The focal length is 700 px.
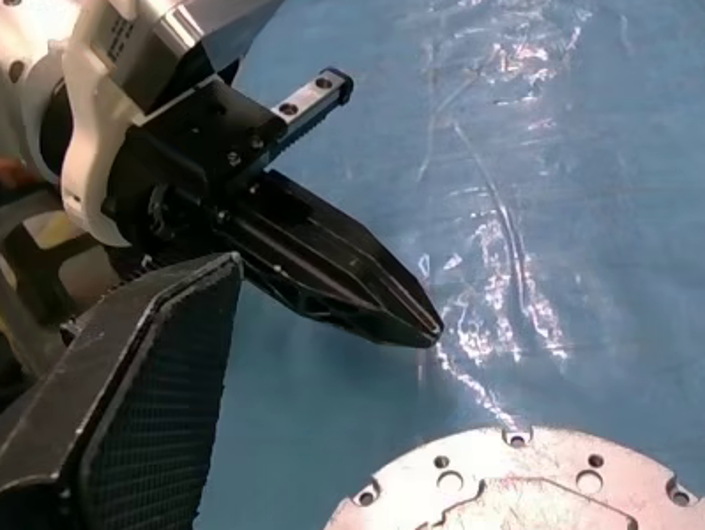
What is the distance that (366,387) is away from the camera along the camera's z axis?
0.229m

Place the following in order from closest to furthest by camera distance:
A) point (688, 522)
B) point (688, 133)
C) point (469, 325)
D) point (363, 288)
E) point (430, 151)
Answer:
point (688, 522)
point (363, 288)
point (469, 325)
point (688, 133)
point (430, 151)

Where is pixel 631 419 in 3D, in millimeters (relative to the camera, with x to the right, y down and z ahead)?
(78, 43, 191)

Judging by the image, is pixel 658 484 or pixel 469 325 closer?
pixel 658 484

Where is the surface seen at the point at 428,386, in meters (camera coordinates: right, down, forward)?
(0.024, 0.038, 0.222)

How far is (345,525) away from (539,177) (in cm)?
17.9

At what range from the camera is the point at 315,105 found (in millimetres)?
223

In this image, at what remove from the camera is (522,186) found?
27.9cm

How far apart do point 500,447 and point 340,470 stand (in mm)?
72

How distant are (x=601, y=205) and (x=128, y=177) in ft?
0.548

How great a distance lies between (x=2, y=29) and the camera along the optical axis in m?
0.223

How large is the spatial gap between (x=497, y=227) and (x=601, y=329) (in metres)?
0.064

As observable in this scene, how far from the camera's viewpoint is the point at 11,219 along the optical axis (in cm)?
104.0

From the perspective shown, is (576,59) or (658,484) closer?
(658,484)

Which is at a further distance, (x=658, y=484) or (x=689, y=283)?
(x=689, y=283)

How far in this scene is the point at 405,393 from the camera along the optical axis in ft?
0.733

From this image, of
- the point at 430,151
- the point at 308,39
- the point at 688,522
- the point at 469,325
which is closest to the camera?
the point at 688,522

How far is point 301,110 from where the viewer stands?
0.714 ft

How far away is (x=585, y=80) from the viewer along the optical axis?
0.327 metres

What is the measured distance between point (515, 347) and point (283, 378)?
0.079 metres

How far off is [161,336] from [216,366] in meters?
0.019

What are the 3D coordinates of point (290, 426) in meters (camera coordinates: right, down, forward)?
(-0.019, 0.051, 0.227)

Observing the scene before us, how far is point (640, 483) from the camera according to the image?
0.137 metres
